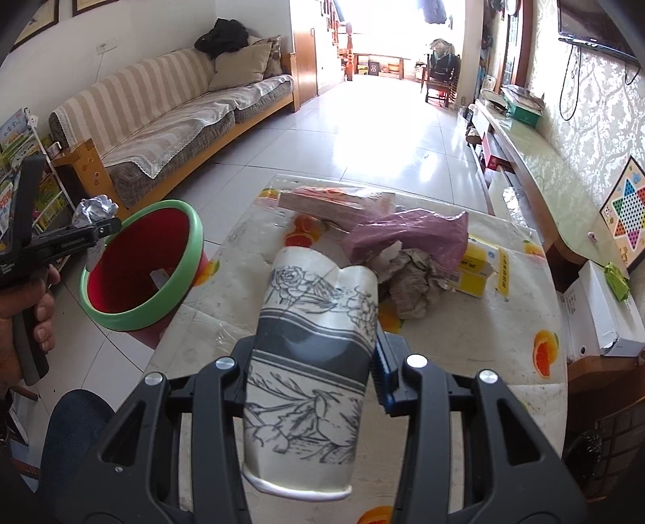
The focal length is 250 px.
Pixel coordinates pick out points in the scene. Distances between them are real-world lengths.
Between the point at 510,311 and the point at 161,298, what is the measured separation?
1.470ft

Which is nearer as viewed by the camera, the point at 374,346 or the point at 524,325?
the point at 374,346

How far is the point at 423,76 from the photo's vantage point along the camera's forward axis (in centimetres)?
251.3

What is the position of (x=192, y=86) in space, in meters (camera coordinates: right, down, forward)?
(-0.968, -1.261, 1.378)

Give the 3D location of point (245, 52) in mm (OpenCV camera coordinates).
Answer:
(-585, -1559, 1399)

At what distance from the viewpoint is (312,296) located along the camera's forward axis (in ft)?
0.28

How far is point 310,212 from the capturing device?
1.071ft

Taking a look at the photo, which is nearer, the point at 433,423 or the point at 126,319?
the point at 433,423

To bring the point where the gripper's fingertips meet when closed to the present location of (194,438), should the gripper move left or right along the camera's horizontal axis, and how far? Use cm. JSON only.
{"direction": "left", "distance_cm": 3.1}

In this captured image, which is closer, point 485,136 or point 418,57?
point 485,136

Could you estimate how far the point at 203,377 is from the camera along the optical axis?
65mm

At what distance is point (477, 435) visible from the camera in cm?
4.4

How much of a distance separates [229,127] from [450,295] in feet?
4.68

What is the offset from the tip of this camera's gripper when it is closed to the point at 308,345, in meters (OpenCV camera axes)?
(-0.005, -0.008, -0.056)

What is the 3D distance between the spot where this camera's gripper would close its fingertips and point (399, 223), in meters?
0.17

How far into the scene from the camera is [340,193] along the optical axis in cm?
33.7

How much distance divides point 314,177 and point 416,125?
1.21m

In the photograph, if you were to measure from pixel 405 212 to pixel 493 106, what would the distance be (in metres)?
1.60

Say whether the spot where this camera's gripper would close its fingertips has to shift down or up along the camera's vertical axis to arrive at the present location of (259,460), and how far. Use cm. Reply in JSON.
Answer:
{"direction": "down", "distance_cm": 2.0}

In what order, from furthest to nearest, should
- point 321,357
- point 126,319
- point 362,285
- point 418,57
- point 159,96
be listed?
point 418,57, point 159,96, point 126,319, point 362,285, point 321,357

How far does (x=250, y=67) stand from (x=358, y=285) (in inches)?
80.77

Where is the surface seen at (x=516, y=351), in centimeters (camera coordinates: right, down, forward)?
(23.8, 12.1, 21.3)

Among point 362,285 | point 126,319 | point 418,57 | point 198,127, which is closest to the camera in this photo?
point 362,285

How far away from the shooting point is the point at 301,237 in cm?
34.9

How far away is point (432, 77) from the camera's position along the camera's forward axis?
7.050ft

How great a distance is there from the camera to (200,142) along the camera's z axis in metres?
1.08

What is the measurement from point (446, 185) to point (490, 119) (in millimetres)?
504
